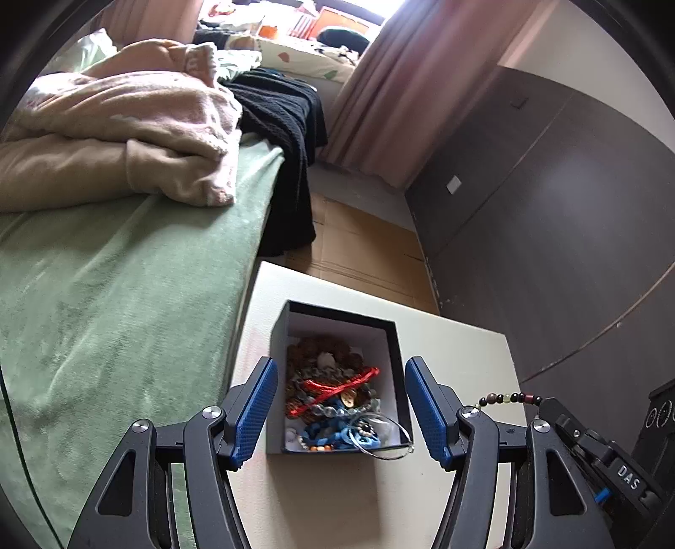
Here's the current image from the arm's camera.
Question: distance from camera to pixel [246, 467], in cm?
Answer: 15.6

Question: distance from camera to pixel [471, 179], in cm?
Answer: 103.9

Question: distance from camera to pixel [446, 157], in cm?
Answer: 125.9

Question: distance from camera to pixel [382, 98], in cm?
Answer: 106.5

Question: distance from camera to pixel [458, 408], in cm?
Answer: 7.9

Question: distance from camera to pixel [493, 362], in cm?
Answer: 35.2

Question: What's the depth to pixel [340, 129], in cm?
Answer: 121.6

